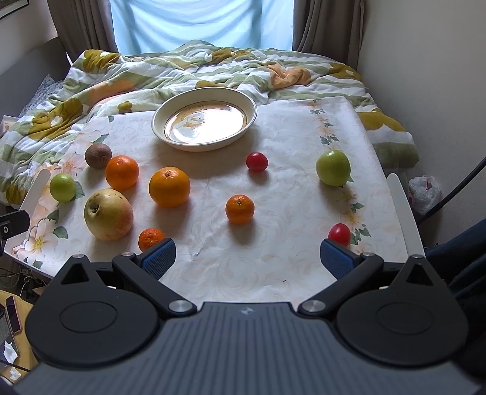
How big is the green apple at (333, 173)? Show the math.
Actual size ≈ 5.3 cm
Opposite edges: (333, 149), (333, 186)
Size in pixels = 186 - 149 = 37 px
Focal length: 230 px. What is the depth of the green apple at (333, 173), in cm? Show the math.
Distance from the camera = focal length · actual size / size in pixels = 230 · 5.3 / 37 = 32.9 cm
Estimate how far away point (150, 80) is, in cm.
89.6
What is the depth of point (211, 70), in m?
1.011
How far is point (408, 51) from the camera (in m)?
0.658
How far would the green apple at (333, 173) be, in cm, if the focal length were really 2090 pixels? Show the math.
Distance from the camera = focal length · actual size / size in pixels = 2090 · 5.3 / 37 = 299.4 cm
